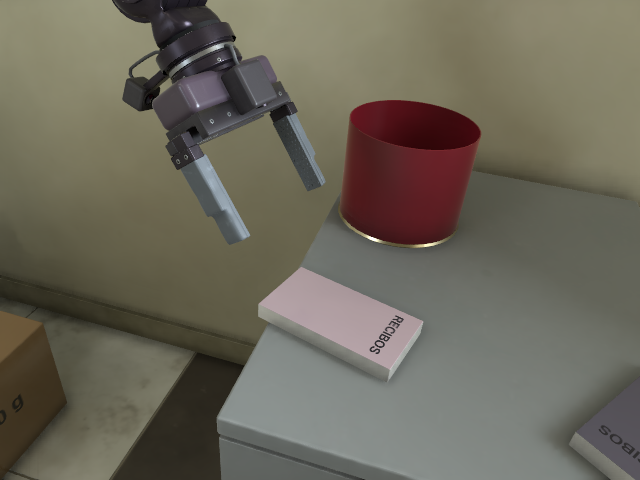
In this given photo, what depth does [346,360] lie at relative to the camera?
463 mm

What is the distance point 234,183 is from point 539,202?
532 millimetres

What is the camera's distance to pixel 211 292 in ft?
3.762

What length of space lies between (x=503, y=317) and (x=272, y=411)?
26.0 centimetres

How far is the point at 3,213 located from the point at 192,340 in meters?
0.526

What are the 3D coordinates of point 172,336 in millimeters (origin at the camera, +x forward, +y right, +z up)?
(1246, -355, -232)

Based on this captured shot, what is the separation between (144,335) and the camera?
1275 millimetres

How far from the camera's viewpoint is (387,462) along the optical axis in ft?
1.264

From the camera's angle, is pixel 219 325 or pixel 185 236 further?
pixel 219 325

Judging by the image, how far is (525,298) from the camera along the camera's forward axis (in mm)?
559

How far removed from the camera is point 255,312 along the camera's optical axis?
3.743 ft

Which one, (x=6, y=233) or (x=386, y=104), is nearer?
(x=386, y=104)

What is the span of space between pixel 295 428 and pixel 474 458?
0.138 m

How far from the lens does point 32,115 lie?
1.025m

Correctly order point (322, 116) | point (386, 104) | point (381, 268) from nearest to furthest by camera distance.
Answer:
1. point (381, 268)
2. point (386, 104)
3. point (322, 116)

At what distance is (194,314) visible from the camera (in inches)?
47.27

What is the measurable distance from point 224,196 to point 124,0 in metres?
0.172

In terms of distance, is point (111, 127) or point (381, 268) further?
point (111, 127)

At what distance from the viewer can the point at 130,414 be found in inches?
43.15

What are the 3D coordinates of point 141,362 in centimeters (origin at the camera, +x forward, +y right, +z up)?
(121.4, -41.9, -28.7)

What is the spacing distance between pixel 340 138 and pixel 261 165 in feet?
0.528

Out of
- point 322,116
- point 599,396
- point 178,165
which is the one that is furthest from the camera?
point 322,116

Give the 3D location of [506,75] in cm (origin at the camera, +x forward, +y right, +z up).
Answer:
(74.3, 26.8, 23.6)
